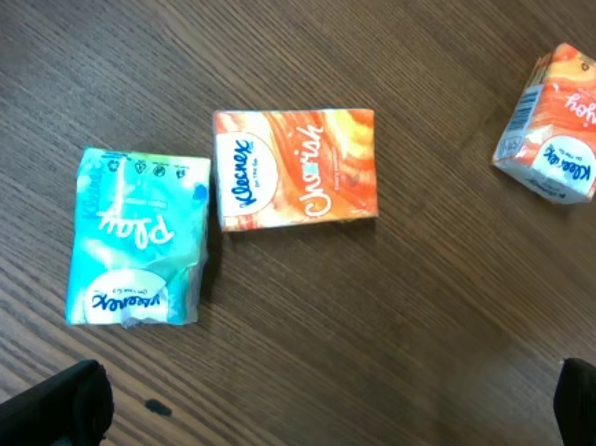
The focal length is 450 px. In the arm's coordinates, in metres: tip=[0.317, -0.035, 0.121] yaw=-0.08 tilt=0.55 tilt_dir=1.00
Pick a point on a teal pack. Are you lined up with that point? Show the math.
Teal pack: pixel (142, 190)
Going straight down, the gripper lands at: (258, 299)
Offset right in the image ≈ -0.050 m
Offset up in the image ≈ 0.048 m
Image right, in the arm's axes = (cos(yaw), sin(yaw)) = (cos(-0.08), sin(-0.08)) = (0.997, -0.080)
Image up, in the arm's axes = (-sin(yaw), cos(yaw)) = (0.080, 0.997)
Move = offset right × image right + offset up × image up = -0.050 × (0.997, -0.080) + 0.048 × (0.080, 0.997) = (-0.046, 0.052) m
Goal = tip + move = (0.317, -0.035) + (-0.046, 0.052) = (0.271, 0.017) m
Length of the move = √((-0.046)² + 0.052²) = 0.069 m
Lined up (within 0.02 m)? 0.069 ≥ 0.02, so no
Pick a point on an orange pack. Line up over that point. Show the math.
Orange pack: pixel (295, 154)
Going straight down, the gripper lands at: (258, 299)
Offset right in the image ≈ 0.011 m
Offset up in the image ≈ 0.067 m
Image right, in the arm's axes = (cos(yaw), sin(yaw)) = (cos(-0.08), sin(-0.08)) = (0.997, -0.080)
Image up, in the arm's axes = (-sin(yaw), cos(yaw)) = (0.080, 0.997)
Move = offset right × image right + offset up × image up = 0.011 × (0.997, -0.080) + 0.067 × (0.080, 0.997) = (0.016, 0.066) m
Goal = tip + move = (0.317, -0.035) + (0.016, 0.066) = (0.333, 0.031) m
Length of the move = √(0.016² + 0.066²) = 0.068 m
Lined up before the move (within 0.02 m)? 0.068 ≥ 0.02, so no
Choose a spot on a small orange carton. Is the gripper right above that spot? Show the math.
Small orange carton: pixel (560, 135)
Going straight down, the gripper lands at: (258, 299)
Offset right in the image ≈ 0.153 m
Offset up in the image ≈ 0.085 m
Image right, in the arm's axes = (cos(yaw), sin(yaw)) = (cos(-0.08), sin(-0.08)) = (0.997, -0.080)
Image up, in the arm's axes = (-sin(yaw), cos(yaw)) = (0.080, 0.997)
Move = offset right × image right + offset up × image up = 0.153 × (0.997, -0.080) + 0.085 × (0.080, 0.997) = (0.159, 0.073) m
Goal = tip + move = (0.317, -0.035) + (0.159, 0.073) = (0.476, 0.038) m
Length of the move = √(0.159² + 0.073²) = 0.175 m
Lined up (within 0.02 m)? 0.175 ≥ 0.02, so no
